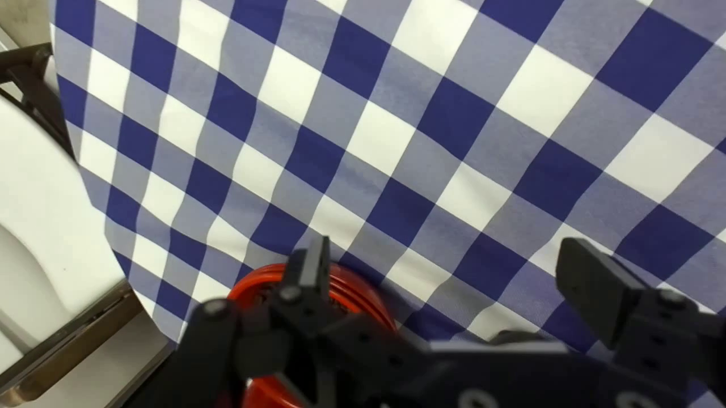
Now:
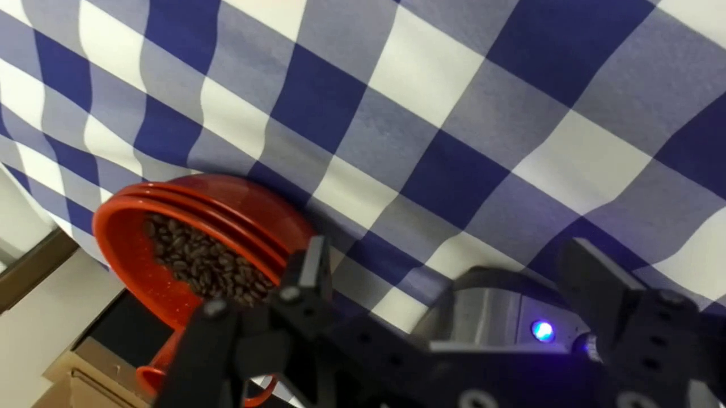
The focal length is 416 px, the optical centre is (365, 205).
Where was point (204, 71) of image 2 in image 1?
[323, 191]
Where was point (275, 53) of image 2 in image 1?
[376, 182]
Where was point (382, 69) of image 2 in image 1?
[445, 195]
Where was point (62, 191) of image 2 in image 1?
[160, 274]
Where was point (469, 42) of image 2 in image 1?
[503, 183]
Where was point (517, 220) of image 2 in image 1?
[533, 294]
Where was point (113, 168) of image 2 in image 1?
[219, 255]
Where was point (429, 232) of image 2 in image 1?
[470, 304]
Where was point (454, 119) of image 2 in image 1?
[491, 226]
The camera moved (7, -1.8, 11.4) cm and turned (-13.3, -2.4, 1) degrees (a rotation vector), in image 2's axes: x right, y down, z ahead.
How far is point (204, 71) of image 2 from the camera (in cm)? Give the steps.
In image 1: (323, 191)
Lens distortion: small
Corrected for the turn = (323, 191) rotated by (13.3, 2.4, -1) degrees = (338, 93)
Parallax in x = 338 - 204 = 134 px
Pixels from centre = 338 - 365 = -27 px
Depth = (focal length * move right - pixels from centre * move ahead) / parallax = (416 * 7 - (-27) * 11.4) / 134 = (2912 - (-307.8)) / 134 = 3219.8 / 134 = 24.0 cm
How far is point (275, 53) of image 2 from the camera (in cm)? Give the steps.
In image 1: (376, 182)
Lens distortion: small
Corrected for the turn = (376, 182) rotated by (13.3, 2.4, -1) degrees = (393, 82)
Parallax in x = 393 - 275 = 118 px
Pixels from centre = 393 - 365 = 28 px
Depth = (focal length * move right - pixels from centre * move ahead) / parallax = (416 * 7 - 28 * 11.4) / 118 = (2912 - 319.2) / 118 = 2592.8 / 118 = 22.0 cm
